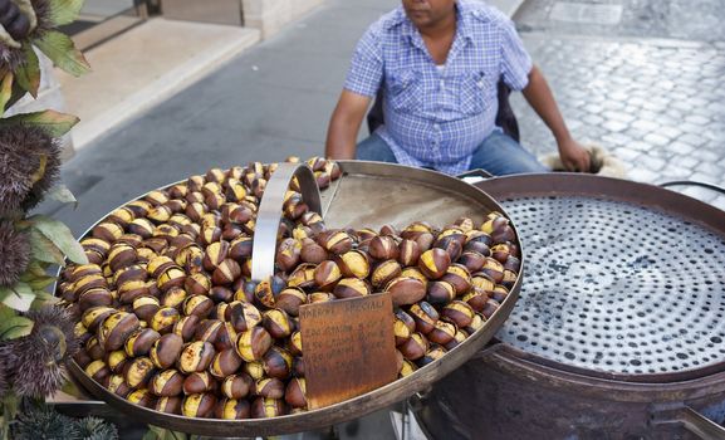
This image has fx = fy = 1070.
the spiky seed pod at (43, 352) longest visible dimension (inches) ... 3.8
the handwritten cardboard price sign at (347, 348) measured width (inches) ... 4.7
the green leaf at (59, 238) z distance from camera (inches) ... 44.1
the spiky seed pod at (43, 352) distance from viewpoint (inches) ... 43.5
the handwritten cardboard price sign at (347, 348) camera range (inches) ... 46.9
